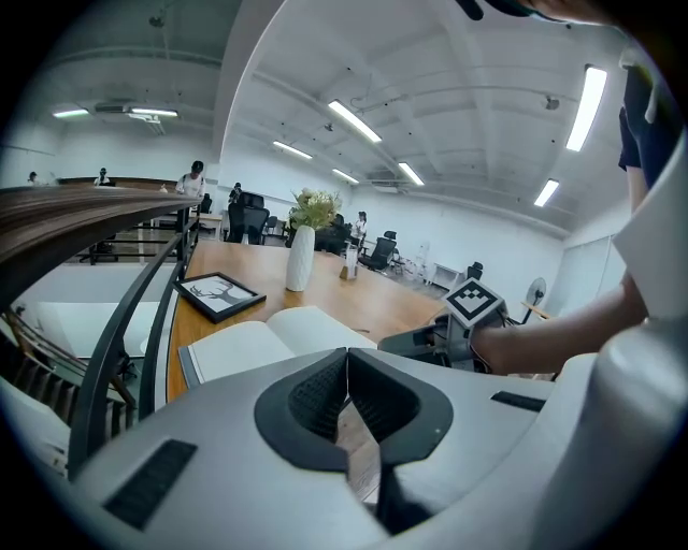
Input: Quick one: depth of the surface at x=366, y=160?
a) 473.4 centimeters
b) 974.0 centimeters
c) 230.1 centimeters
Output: a)
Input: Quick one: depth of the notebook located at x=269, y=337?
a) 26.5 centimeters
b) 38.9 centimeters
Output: a)
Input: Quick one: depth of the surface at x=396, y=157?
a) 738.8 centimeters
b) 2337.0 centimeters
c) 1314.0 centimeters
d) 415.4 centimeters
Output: d)
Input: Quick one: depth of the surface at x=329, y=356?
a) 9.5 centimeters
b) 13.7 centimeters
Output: a)
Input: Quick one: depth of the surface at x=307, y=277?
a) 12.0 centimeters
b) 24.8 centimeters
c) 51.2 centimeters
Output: c)
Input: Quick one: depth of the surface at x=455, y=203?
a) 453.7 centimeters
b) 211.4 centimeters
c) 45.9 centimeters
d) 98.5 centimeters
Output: a)
